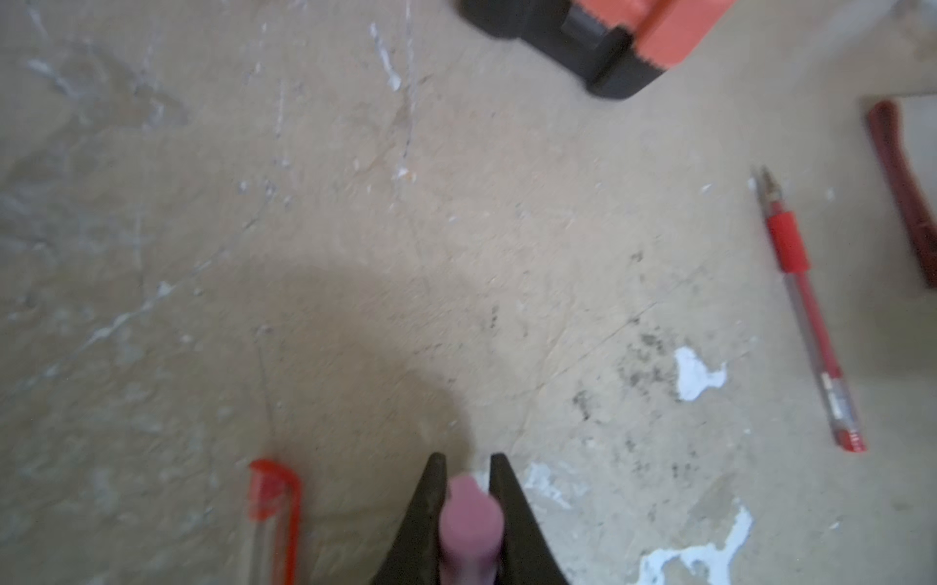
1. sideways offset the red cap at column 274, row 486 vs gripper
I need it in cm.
Left by 5.0 cm.
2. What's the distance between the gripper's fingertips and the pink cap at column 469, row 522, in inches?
1.2 in.
